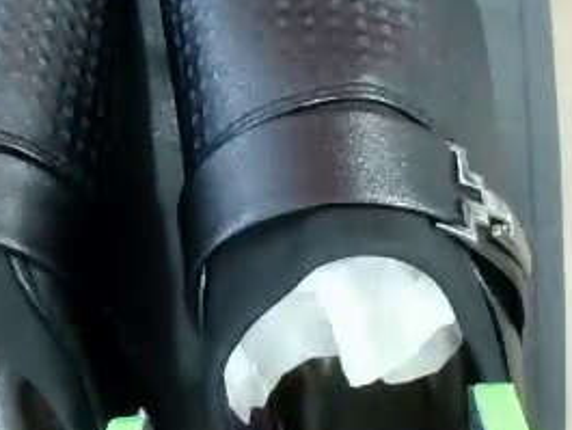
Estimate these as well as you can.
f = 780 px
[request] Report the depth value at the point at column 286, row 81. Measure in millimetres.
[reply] Depth: 164 millimetres.
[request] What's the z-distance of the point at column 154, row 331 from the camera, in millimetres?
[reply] I'd estimate 248 millimetres.
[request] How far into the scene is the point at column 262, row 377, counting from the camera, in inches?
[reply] Around 6.7 inches.
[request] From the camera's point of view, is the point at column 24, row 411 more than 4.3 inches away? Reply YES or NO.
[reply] YES.
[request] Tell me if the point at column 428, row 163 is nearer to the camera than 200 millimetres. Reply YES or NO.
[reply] YES.
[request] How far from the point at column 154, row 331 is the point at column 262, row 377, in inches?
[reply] Close to 3.4 inches.
